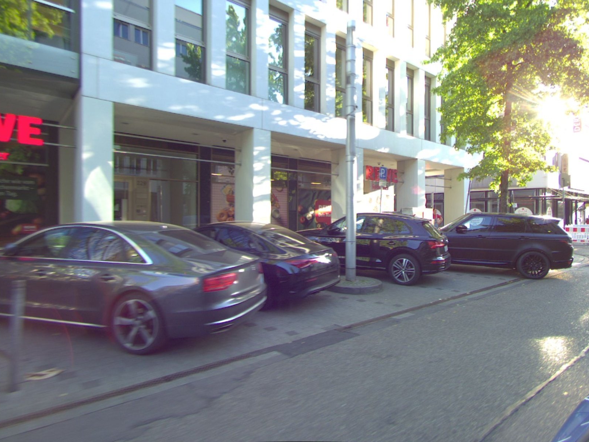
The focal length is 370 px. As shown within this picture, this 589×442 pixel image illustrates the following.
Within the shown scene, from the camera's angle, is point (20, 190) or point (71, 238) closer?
point (71, 238)

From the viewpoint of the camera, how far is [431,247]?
850 cm

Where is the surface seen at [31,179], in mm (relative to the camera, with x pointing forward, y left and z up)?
(9999, 7083, 1086)

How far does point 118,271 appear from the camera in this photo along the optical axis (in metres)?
4.46

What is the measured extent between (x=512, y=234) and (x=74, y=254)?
1034 cm

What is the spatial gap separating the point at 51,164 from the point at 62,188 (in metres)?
0.69

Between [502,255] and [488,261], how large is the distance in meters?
0.39

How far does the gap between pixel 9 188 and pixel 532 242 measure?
14.0m

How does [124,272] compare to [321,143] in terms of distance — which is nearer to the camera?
[124,272]

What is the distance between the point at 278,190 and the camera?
1511 cm

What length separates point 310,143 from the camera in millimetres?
12506

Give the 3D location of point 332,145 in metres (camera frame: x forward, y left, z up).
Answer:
(12.73, -1.33, 2.54)

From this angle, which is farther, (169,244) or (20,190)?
(20,190)

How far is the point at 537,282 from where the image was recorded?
8875mm

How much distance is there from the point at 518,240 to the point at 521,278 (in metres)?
1.01

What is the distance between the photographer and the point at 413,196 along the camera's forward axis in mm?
15175

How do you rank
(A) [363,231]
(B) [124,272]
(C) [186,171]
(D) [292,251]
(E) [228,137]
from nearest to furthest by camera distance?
(B) [124,272], (D) [292,251], (A) [363,231], (E) [228,137], (C) [186,171]

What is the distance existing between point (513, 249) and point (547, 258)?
0.84 metres

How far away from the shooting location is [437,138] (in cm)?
1582

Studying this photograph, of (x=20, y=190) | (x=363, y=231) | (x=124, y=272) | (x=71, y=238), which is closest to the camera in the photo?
(x=124, y=272)

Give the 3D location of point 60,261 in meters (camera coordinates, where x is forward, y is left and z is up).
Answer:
(4.75, 2.98, -0.49)

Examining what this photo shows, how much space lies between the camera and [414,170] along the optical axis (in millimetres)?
15120

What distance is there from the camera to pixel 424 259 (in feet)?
27.6
